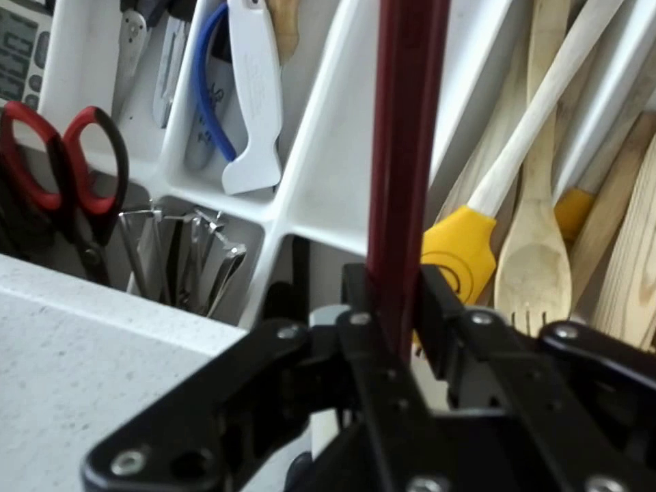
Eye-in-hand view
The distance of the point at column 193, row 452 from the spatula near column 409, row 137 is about 9.6 cm.
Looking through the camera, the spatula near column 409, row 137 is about 13.8 cm away.
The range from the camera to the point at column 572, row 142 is 36.9 cm.
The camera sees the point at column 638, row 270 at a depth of 37.7 cm.
